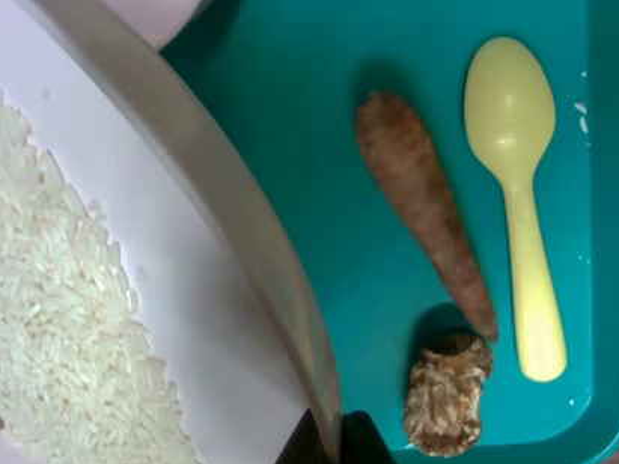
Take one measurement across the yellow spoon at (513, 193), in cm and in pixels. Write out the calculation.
True size ≈ 15.1 cm
Endpoints: (506, 38), (521, 369)
Size in pixels = √((521 − 506)² + (369 − 38)²) = 331 px
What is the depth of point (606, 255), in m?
0.21
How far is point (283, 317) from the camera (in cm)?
7.3
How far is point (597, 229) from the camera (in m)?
0.21
